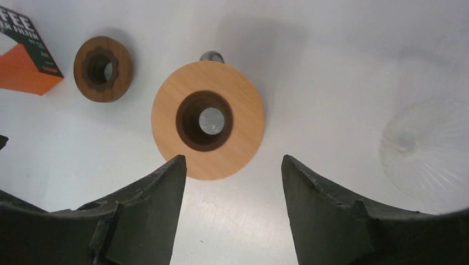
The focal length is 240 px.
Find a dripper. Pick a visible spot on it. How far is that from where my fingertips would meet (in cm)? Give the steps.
Where the fingertips would meet: at (234, 159), depth: about 14.9 cm
Dripper: at (437, 149), depth: about 28.5 cm
Forward = object depth - fingertip depth = 28.5 - 14.9 = 13.6 cm
Right of the fingertips: about 24.4 cm
Down from the fingertips: about 0.3 cm
Total distance = sqrt(forward^2 + right^2 + down^2) = sqrt(13.6^2 + 24.4^2 + 0.3^2) = 27.9 cm
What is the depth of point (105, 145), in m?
0.40
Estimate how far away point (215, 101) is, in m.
0.23
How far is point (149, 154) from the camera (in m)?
0.38
